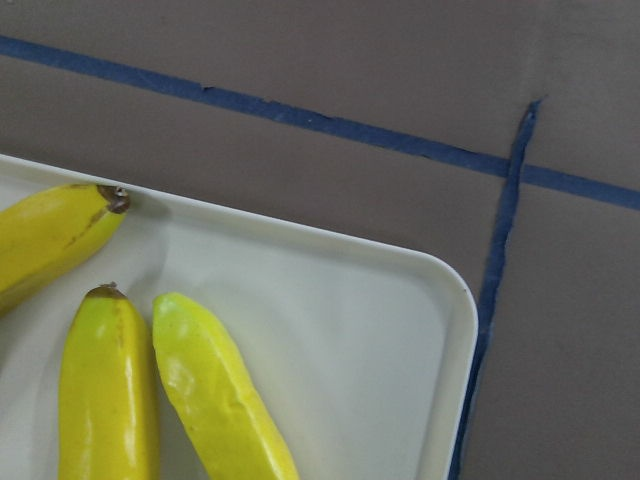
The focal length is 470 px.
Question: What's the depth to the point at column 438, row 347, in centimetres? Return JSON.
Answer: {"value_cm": 23.2}

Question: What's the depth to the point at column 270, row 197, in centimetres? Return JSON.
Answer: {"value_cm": 24.0}

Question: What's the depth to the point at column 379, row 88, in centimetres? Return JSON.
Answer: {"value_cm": 24.8}

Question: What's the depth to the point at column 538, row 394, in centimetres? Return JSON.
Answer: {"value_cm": 23.7}

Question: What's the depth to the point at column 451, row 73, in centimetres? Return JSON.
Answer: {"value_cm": 25.1}

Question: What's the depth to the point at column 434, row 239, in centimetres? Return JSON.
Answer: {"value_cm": 24.2}

